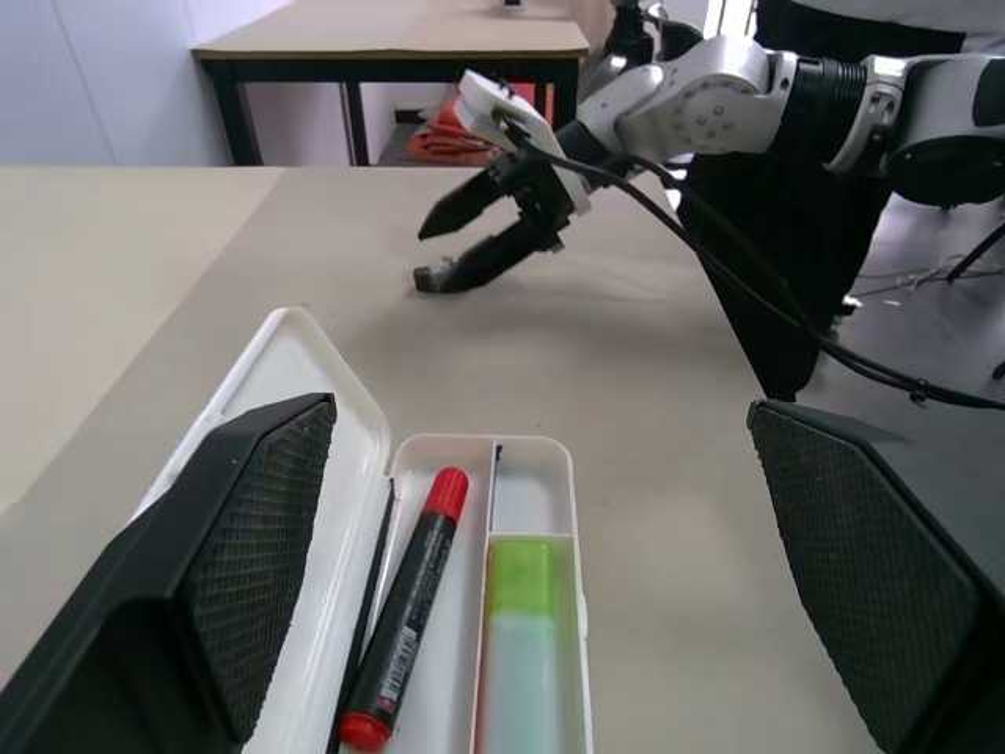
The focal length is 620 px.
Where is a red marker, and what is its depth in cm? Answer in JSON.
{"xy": [405, 605], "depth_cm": 23.2}
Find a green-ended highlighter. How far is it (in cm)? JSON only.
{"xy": [518, 644], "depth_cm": 22.8}
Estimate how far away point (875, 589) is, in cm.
6.9
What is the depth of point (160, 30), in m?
0.92
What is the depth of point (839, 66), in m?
0.35
